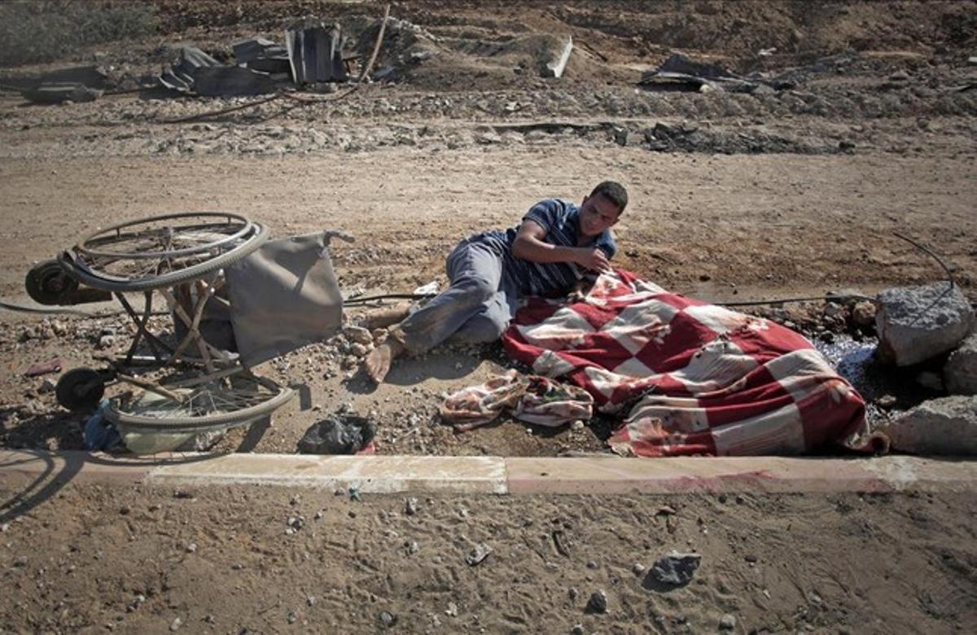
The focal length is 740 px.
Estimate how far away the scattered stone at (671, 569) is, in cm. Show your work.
Opposite edges: (650, 568), (697, 569)
Actual size: about 16.9 cm
Size in the image = sqrt((697 - 650)^2 + (569 - 568)^2) = 47 px
Depth = focal length * actual size / size in the image = 740 * 16.9 / 47 = 266.1 cm
